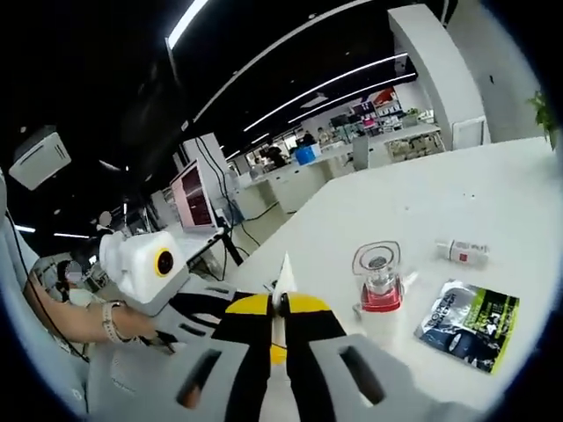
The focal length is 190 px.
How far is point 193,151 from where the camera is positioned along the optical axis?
4100 mm

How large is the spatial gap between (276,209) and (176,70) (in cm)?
355.5

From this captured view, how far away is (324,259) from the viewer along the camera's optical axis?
1.388 ft

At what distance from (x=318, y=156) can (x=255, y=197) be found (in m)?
1.576

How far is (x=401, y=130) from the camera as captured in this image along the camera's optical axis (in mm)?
2292

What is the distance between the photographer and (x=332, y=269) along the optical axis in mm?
377

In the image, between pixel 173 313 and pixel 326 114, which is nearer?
pixel 173 313

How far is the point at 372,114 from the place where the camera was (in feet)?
12.716

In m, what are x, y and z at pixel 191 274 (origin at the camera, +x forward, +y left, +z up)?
(0.193, 0.105, -0.076)

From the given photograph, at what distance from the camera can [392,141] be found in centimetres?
180.0

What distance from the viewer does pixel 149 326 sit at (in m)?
0.129

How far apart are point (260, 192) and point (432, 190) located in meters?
3.615

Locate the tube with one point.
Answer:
(285, 270)

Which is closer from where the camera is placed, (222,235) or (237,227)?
(222,235)

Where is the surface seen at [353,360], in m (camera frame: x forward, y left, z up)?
(0.044, -0.025, -0.051)

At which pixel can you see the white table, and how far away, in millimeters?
(422, 197), 440 millimeters

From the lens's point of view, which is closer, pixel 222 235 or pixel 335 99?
pixel 222 235

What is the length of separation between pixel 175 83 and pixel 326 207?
0.683 meters

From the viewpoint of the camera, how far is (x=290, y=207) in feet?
10.463

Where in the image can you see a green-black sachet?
(466, 321)
